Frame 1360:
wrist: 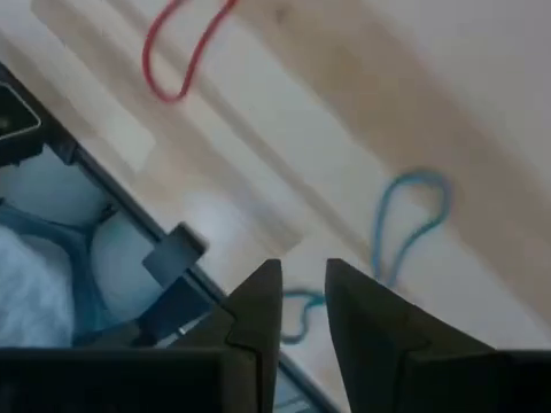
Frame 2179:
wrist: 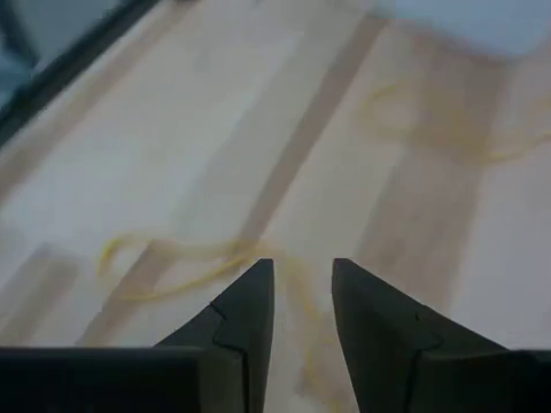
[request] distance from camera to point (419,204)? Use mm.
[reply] 194
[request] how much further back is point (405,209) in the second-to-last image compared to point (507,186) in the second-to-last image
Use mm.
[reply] 23
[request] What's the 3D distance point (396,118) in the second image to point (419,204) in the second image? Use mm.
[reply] 57
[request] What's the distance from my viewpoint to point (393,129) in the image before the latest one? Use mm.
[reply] 159
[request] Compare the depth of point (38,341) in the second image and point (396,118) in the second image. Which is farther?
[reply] point (396,118) in the second image
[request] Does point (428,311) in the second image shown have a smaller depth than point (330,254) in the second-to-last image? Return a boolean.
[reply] True
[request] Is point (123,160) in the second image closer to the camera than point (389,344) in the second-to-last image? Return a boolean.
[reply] False
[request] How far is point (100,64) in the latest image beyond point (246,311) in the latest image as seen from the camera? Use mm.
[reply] 150
